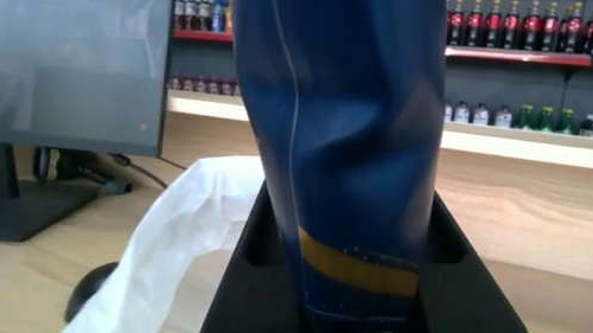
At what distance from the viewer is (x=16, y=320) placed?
346 mm

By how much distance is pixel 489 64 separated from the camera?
1.646 metres

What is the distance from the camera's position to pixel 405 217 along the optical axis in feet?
0.198

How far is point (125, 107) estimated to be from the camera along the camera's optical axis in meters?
0.509

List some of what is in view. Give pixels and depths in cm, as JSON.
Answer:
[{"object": "blue pouch", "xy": [343, 104], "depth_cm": 5.1}]

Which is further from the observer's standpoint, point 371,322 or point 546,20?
point 546,20

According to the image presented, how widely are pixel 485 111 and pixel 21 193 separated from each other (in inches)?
64.54

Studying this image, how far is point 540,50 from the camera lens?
1487 millimetres

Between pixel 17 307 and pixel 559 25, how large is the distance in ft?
5.923

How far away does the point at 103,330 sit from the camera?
23.8 cm

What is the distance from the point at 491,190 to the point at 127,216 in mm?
502

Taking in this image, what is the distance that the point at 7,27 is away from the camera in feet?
1.708

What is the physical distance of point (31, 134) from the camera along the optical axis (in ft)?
1.690

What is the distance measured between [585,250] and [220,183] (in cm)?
44.9

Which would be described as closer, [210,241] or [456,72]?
[210,241]

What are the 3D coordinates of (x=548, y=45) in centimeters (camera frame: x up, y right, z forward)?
(47.6, 99.2, 147.1)

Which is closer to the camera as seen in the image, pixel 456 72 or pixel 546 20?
pixel 546 20

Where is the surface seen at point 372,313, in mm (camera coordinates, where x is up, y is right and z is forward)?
(-26, 13, 67)
